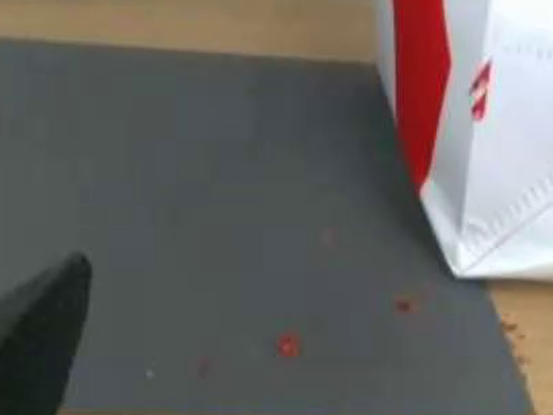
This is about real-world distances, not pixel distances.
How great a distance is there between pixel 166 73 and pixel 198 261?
25.7 centimetres

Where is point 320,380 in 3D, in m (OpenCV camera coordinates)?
(0.019, 0.056, 0.279)

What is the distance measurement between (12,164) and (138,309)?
163 millimetres

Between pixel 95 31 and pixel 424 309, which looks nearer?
pixel 424 309

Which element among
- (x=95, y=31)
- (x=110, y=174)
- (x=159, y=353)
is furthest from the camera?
(x=95, y=31)

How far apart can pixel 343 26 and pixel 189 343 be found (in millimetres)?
507

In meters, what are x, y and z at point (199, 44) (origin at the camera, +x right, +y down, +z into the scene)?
(-0.073, -0.117, 0.650)

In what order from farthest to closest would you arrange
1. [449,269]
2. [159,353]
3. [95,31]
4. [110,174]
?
1. [95,31]
2. [110,174]
3. [449,269]
4. [159,353]

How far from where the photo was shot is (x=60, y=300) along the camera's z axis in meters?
0.103

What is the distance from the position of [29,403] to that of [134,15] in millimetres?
657

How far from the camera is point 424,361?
0.291 metres

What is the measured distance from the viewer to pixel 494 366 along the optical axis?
0.289 meters

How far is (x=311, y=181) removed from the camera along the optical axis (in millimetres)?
429

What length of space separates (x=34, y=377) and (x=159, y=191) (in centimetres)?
31.7

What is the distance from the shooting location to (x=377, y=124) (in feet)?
1.682

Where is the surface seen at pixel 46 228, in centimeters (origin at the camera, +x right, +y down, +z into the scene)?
(-12.6, 0.9, 36.8)

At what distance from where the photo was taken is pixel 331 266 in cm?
35.0

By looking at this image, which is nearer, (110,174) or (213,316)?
(213,316)

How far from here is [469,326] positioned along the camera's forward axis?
0.312 metres

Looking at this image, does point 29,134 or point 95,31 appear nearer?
point 29,134

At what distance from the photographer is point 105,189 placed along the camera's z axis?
40.9 centimetres

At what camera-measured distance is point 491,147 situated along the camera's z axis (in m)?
0.319

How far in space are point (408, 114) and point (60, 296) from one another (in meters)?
0.292
